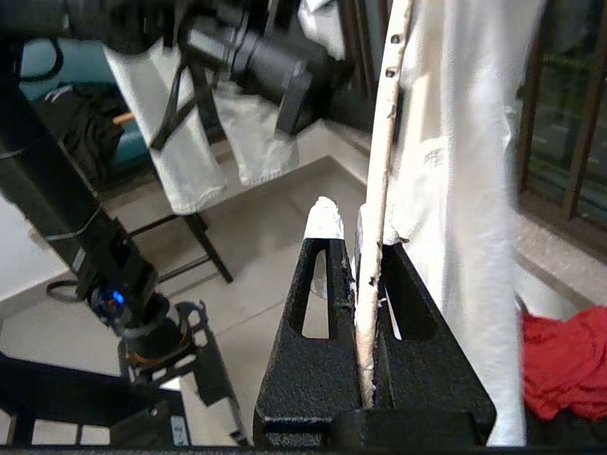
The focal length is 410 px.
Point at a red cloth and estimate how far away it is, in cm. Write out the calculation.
Position in the image: (592, 357)
Edges: (585, 417), (595, 307)
Size in pixels = sqrt((595 - 585)^2 + (417 - 307)^2) = 110 px
Physical size: about 16.7 cm
Depth = focal length * physical size / size in pixels = 410 * 16.7 / 110 = 62.2 cm
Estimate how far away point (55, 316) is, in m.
1.526
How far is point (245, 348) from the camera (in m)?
1.216
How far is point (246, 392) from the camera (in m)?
1.103
